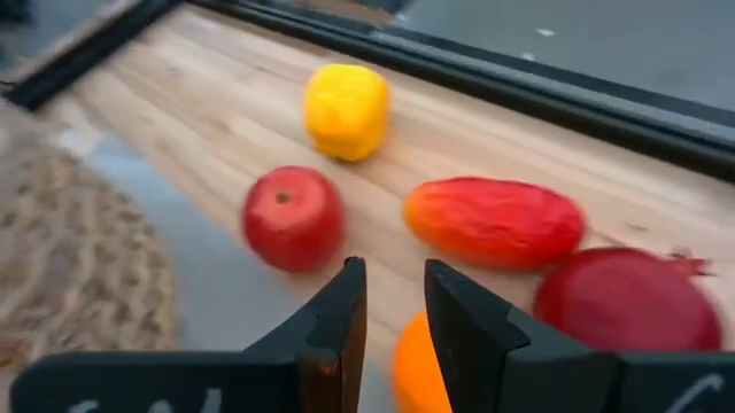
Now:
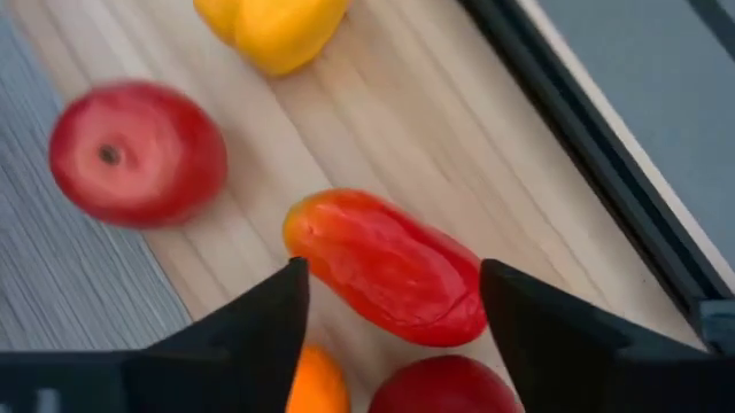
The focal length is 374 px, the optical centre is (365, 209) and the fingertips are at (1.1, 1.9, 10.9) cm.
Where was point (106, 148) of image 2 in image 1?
[281, 194]
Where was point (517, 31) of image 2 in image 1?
[504, 83]
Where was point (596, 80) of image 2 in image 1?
[573, 87]
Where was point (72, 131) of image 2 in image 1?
[257, 194]
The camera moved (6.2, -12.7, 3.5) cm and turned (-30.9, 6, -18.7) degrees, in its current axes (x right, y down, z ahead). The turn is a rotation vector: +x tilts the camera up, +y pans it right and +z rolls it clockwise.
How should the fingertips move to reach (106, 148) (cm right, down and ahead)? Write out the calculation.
In image 1: (281, 194)
Lens distortion: small
Corrected for the turn = (281, 194) rotated by (30.9, -6, 18.7) degrees = (265, -81)
Shift in y = -81 - 148 = -229 px
Pixels from centre = -81 - 209 = -290 px
Depth = (focal length * move down - pixels from centre * move ahead) / shift = (374 * (-12.7) - (-290) * 3.5) / (-229) = (-4749.8 - (-1015)) / (-229) = -3734.8 / (-229) = 16.3 cm
Right of the camera = (x - centre x) * depth / focal length = (106 - 365) * 16.3 / 374 = -11.3 cm
Down from the camera = (y - centre y) * depth / focal length = (148 - 209) * 16.3 / 374 = -2.7 cm
Offset = (right, down, depth) - fingertips = (-11.3, -2.7, 16.3) - (1.1, 1.9, 10.9) = (-12.4, -4.6, 5.4) cm
Between the fingers? no
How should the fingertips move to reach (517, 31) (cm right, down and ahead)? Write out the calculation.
In image 1: (504, 83)
Lens distortion: small
Corrected for the turn = (504, 83) rotated by (30.9, -6, 18.7) degrees = (587, -131)
Shift in y = -131 - 31 = -162 px
Pixels from centre = -131 - 209 = -340 px
Depth = (focal length * move down - pixels from centre * move ahead) / shift = (374 * (-12.7) - (-340) * 3.5) / (-162) = (-4749.8 - (-1190)) / (-162) = -3559.8 / (-162) = 22.0 cm
Right of the camera: about 9.1 cm
Down from the camera: about -10.6 cm
Offset = (right, down, depth) - fingertips = (9.1, -10.6, 22.0) - (1.1, 1.9, 10.9) = (8.0, -12.5, 11.1) cm
Between the fingers? no
